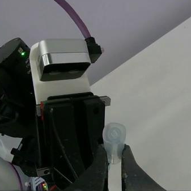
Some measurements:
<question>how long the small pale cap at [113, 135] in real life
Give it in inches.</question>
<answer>1.0 inches or so.</answer>
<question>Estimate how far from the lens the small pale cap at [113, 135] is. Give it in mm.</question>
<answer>It's 130 millimetres away.</answer>
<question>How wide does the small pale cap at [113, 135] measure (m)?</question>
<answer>Maybe 0.012 metres.</answer>
